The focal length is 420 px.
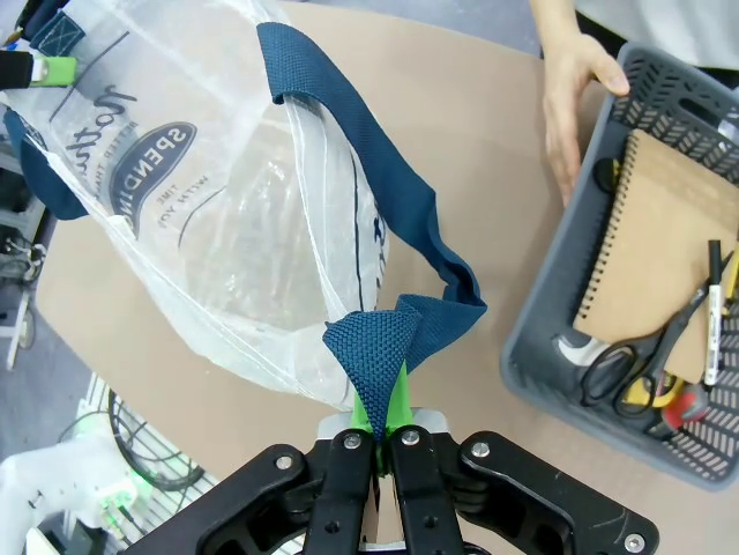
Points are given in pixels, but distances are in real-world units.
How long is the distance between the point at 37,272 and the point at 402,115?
265.0 centimetres

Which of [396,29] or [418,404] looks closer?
[418,404]

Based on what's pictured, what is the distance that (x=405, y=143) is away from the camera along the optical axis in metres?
0.44

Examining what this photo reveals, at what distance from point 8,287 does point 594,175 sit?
3.09 m

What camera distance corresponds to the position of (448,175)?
0.42 metres

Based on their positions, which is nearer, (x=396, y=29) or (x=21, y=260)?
(x=396, y=29)

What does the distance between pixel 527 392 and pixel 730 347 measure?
9.19 inches

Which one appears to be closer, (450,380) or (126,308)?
(450,380)

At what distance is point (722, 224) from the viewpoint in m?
0.31

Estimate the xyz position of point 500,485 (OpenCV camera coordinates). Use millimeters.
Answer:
(30, 46, 86)

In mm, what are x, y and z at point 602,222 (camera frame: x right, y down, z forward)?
(232, -64, 371)

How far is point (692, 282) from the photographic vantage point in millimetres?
320

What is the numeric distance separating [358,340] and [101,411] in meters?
0.80

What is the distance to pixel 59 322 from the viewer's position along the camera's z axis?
0.55 m

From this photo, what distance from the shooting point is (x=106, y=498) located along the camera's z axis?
22.40 inches

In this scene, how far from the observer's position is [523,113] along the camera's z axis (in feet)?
1.34

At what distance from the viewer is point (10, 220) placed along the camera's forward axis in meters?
1.88
